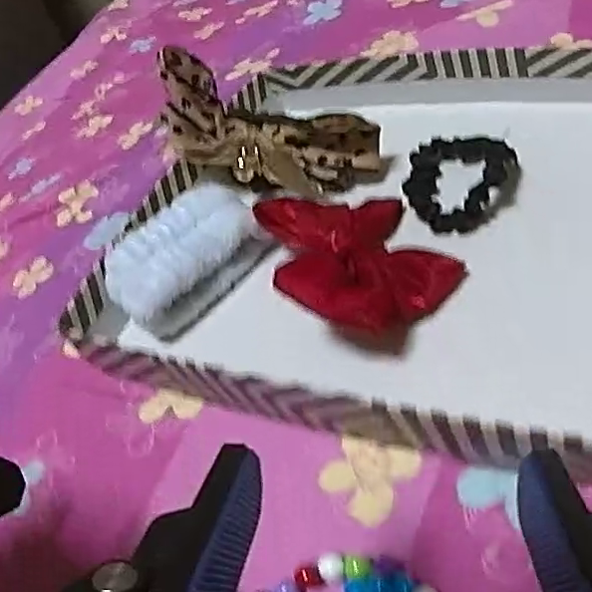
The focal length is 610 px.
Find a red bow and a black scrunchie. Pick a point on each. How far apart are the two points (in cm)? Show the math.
Red bow: pixel (363, 284), depth ≈ 24.3 cm
Black scrunchie: pixel (501, 167), depth ≈ 27.0 cm
Offset across the image ≈ 8.3 cm
Depth offset = 27.0 - 24.3 = 2.7 cm
Distance = √(offset across the image² + depth offset²) = √(8.3² + 2.7²) = 8.7 cm
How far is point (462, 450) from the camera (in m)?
0.197
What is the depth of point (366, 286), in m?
0.239
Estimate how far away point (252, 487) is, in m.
0.115
